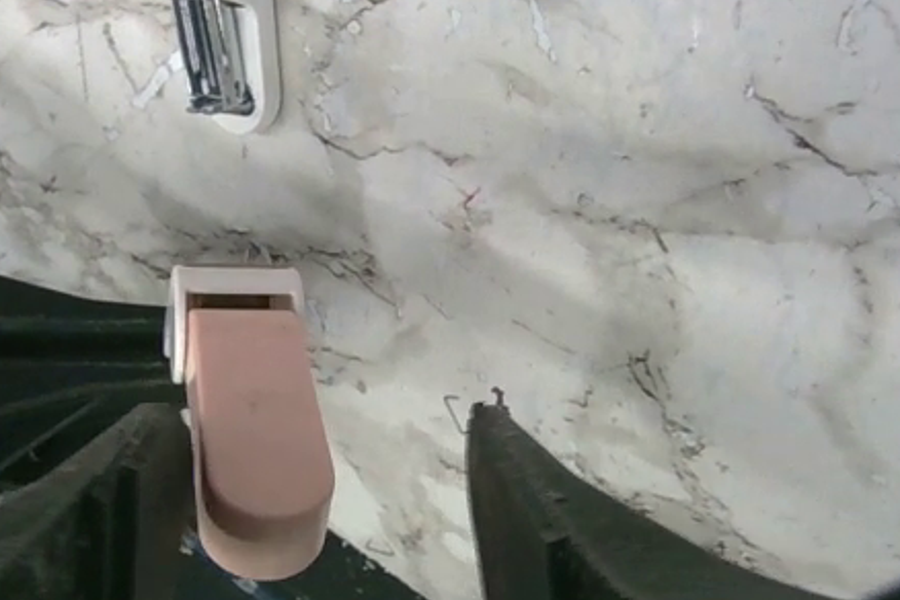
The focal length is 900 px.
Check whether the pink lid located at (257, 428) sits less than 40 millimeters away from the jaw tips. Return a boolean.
true
